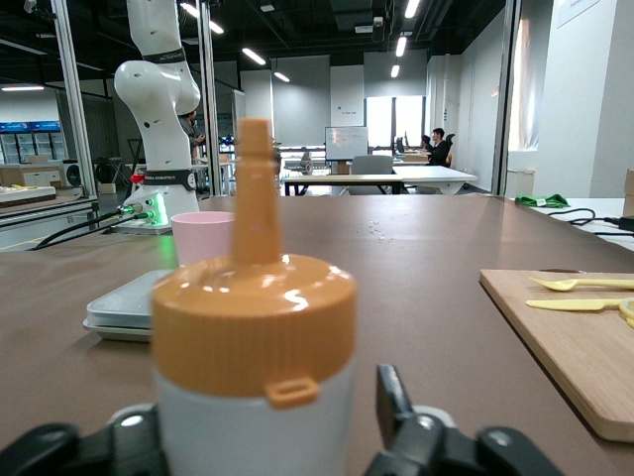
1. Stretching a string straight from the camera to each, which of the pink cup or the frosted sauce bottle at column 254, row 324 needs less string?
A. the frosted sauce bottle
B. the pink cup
A. the frosted sauce bottle
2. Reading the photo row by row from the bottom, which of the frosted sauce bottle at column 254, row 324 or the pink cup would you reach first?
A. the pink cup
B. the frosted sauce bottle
B. the frosted sauce bottle
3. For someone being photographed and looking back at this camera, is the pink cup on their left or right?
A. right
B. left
A. right
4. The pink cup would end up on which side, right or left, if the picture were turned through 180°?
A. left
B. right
B. right
